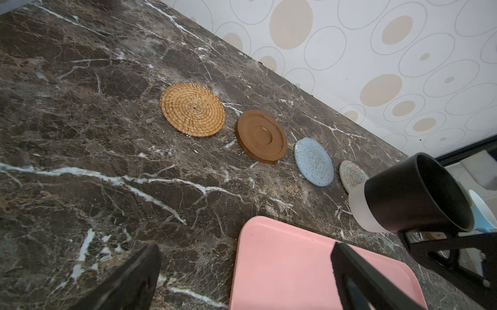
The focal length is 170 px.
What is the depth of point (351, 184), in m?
0.393
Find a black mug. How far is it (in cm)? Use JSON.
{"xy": [411, 198], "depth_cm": 19.8}
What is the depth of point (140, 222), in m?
0.193
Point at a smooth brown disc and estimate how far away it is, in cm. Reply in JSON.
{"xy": [259, 132], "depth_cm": 33.5}
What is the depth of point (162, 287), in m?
0.177
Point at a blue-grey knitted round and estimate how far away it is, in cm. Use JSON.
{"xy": [313, 159], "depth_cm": 37.3}
